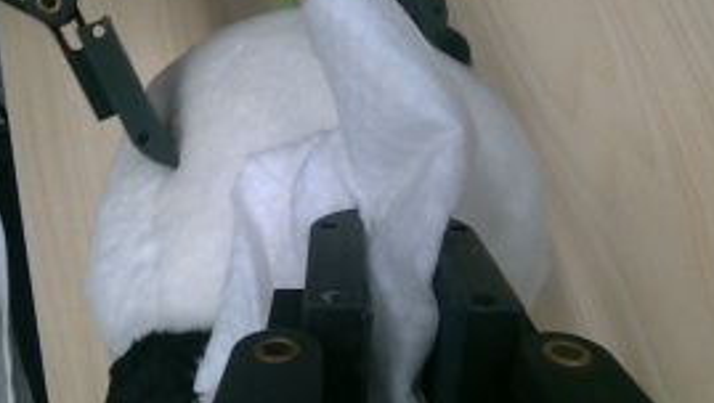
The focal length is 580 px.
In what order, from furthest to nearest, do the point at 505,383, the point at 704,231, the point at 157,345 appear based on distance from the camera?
1. the point at 704,231
2. the point at 157,345
3. the point at 505,383

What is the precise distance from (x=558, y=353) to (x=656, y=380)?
6.81 inches

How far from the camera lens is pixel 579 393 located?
0.203 ft

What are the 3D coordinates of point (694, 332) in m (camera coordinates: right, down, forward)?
(0.124, 0.049, 0.217)

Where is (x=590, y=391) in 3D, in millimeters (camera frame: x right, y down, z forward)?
(25, 20, 63)

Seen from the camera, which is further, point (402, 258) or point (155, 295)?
point (155, 295)

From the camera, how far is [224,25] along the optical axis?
0.854 ft

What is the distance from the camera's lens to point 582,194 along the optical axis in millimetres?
232

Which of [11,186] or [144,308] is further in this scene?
[11,186]

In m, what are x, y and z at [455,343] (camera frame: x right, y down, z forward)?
(0.013, 0.019, 0.076)

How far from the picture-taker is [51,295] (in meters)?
0.230

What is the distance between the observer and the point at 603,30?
0.250m

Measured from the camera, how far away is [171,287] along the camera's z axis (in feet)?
0.418

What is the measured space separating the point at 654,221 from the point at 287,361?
0.668 ft

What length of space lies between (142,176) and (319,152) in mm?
66

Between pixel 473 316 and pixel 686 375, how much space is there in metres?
0.182

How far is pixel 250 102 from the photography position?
14.1 centimetres

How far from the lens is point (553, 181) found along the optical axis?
23.5 centimetres

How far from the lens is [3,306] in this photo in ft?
0.984

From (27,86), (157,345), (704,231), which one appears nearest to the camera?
(157,345)

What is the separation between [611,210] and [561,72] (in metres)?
0.061

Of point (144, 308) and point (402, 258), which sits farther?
point (144, 308)

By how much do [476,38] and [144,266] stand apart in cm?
17.5
